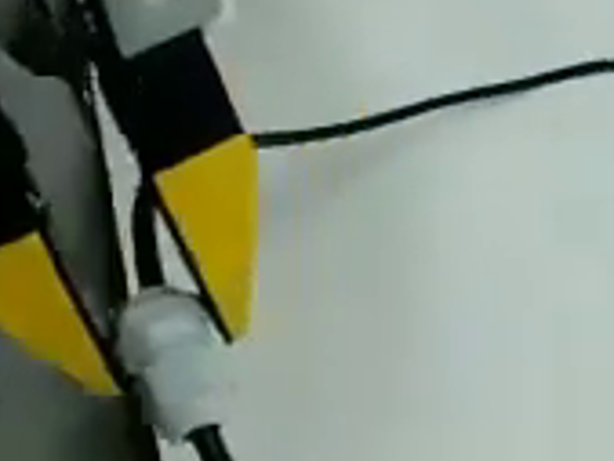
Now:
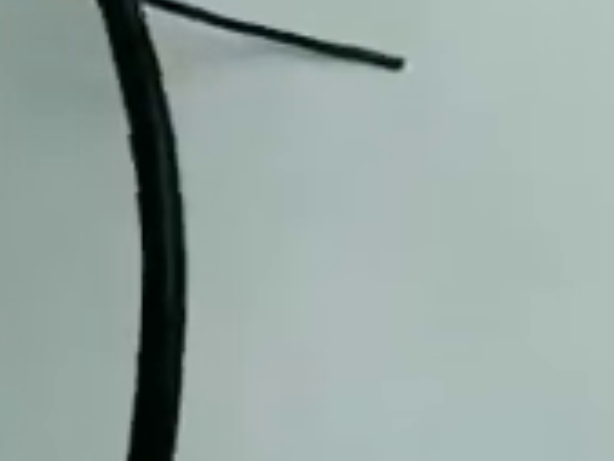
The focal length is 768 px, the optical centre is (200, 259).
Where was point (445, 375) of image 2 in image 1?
out of view
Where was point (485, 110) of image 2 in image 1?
out of view
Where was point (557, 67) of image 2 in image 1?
out of view
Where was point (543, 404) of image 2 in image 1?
out of view
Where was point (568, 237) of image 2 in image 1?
out of view
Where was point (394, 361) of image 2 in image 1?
out of view
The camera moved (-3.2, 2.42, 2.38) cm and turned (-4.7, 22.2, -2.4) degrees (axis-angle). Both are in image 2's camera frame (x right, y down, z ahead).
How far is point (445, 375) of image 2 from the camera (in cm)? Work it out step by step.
In image 1: out of view, so can't triangulate
Depth by eye ≈ 31.4 cm
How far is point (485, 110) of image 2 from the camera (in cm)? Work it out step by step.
In image 1: out of view, so can't triangulate
Depth by eye ≈ 39.1 cm
